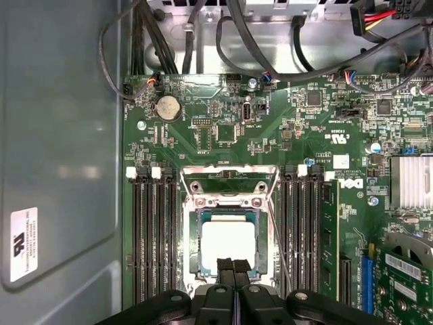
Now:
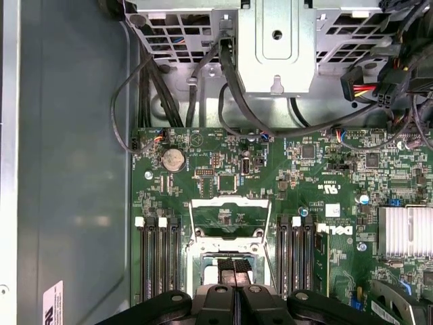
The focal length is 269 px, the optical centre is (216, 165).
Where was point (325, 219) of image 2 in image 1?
[332, 170]
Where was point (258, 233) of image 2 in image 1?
[260, 187]
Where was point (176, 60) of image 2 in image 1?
[171, 3]
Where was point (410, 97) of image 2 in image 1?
[425, 32]
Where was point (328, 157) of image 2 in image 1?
[335, 104]
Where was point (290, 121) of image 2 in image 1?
[294, 68]
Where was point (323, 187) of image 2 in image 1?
[330, 136]
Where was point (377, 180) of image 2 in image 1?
[389, 129]
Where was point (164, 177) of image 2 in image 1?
[158, 128]
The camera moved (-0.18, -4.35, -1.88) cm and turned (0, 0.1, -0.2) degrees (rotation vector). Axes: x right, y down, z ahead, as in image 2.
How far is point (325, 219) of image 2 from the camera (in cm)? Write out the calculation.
Match in image 1: (332, 170)
Lens distortion: small
Corrected for the turn = (332, 170) rotated by (0, -0.1, 0.2) degrees = (331, 170)
Parallax in y = 170 - 219 = -49 px
Pixels from centre = 170 - 165 = 5 px
Depth = (focal length · move down - pixels from centre · move ahead) / parallax = (269 · (-4.35) - 5 · (-1.88)) / (-49) = (-1170.15 - (-9.4)) / (-49) = -1160.75 / (-49) = 23.7 cm
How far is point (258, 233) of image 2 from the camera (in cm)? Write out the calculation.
Match in image 1: (260, 187)
Lens distortion: small
Corrected for the turn = (260, 187) rotated by (0, -0.1, 0.2) degrees = (259, 187)
Parallax in y = 187 - 233 = -46 px
Pixels from centre = 187 - 165 = 22 px
Depth = (focal length · move down - pixels from centre · move ahead) / parallax = (269 · (-4.35) - 22 · (-1.88)) / (-46) = (-1170.15 - (-41.36)) / (-46) = -1128.79 / (-46) = 24.5 cm
